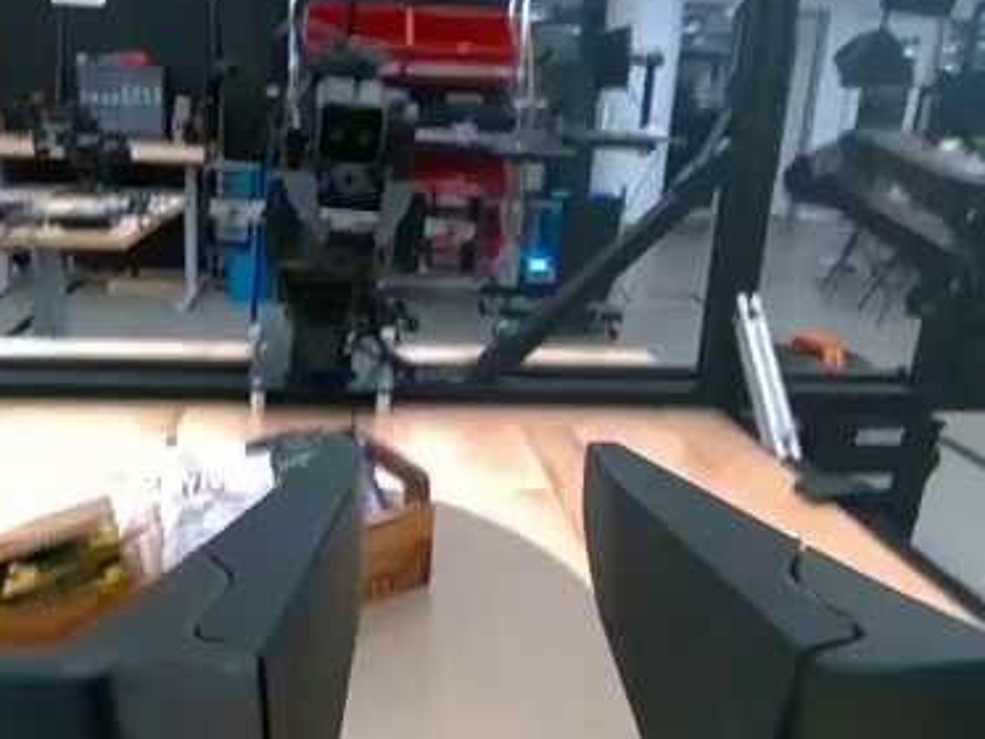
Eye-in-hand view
Fingertips to the wooden box at 38,624: how far?
(A) 42.6cm
(B) 21.3cm
(C) 60.3cm
(D) 30.1cm
(D)
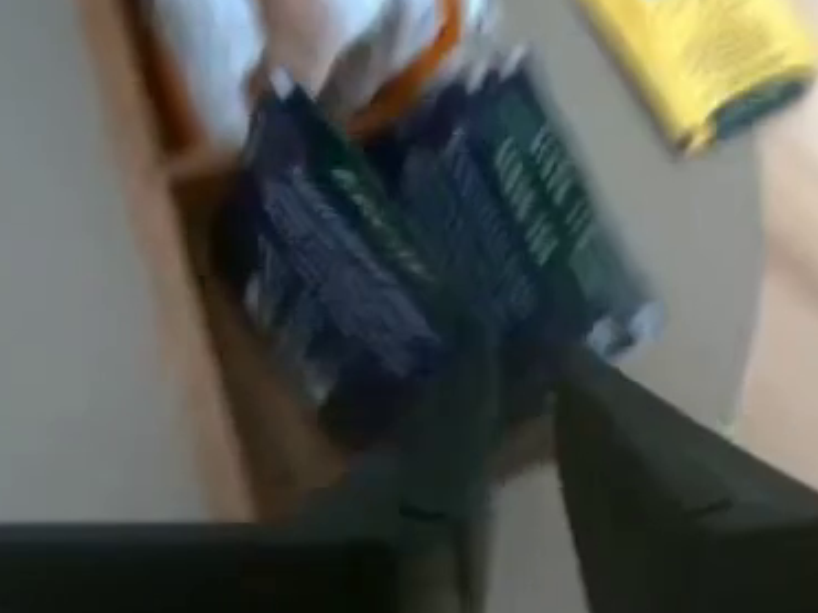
Fingertips to the yellow tea packet at 702,29: how far?
(A) 17.7cm
(B) 36.5cm
(C) 8.6cm
(D) 75.1cm
(A)
